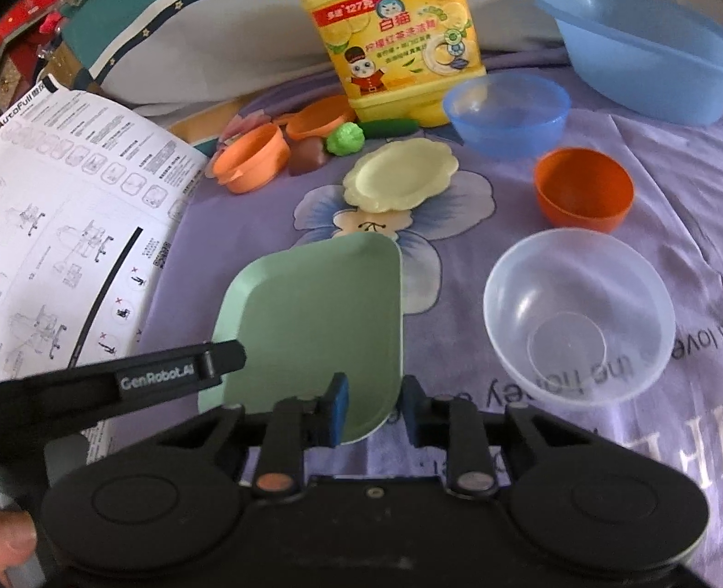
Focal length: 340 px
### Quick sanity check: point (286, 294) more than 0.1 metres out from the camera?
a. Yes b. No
a

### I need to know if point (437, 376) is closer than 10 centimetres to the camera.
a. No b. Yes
a

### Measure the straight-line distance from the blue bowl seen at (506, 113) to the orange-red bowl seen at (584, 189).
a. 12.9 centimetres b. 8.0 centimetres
a

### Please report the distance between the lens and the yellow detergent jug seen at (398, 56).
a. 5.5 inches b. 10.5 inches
b

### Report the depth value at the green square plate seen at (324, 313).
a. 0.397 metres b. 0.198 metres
b

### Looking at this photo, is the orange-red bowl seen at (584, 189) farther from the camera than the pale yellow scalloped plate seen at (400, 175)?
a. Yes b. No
b

